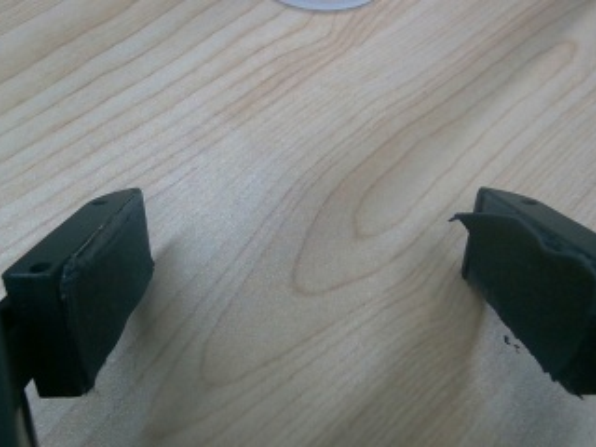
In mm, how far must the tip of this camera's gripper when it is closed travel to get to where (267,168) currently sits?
22

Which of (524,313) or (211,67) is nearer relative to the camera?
(524,313)

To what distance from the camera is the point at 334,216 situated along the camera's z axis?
0.359ft

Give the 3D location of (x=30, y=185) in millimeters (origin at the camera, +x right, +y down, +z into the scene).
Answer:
(-75, -11, 110)

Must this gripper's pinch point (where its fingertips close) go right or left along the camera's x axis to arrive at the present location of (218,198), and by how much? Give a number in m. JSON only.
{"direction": "left", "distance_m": 0.027}

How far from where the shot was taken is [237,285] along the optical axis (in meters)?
0.10

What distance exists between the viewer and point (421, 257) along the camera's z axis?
0.348ft

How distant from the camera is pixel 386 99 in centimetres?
12.7

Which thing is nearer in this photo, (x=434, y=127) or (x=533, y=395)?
(x=533, y=395)

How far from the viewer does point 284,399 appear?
91mm

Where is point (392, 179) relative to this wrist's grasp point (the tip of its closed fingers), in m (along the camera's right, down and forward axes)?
(0.022, -0.014, 0.003)

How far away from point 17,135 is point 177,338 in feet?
0.26

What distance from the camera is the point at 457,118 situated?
12.5 centimetres

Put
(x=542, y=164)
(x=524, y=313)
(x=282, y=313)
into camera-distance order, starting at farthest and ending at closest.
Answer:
1. (x=542, y=164)
2. (x=282, y=313)
3. (x=524, y=313)

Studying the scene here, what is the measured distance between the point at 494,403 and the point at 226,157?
0.09m

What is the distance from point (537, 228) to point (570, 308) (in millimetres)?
15

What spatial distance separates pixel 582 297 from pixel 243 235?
7.3 cm

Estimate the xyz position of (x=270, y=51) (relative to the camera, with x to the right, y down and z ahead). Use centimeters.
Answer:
(-0.9, -5.7, 13.3)

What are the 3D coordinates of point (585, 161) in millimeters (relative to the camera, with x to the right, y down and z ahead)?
(83, -18, 121)

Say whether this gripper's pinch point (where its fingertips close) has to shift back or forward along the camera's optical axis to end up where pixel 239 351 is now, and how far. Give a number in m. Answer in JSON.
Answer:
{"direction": "back", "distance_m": 0.017}

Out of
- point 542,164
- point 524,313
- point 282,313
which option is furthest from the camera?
point 542,164

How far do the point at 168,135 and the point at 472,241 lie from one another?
87 millimetres

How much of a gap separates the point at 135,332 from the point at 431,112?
0.342 feet

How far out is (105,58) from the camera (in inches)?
5.09

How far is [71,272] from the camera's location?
61 mm

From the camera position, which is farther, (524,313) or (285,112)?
(285,112)

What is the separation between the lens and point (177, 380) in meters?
0.09
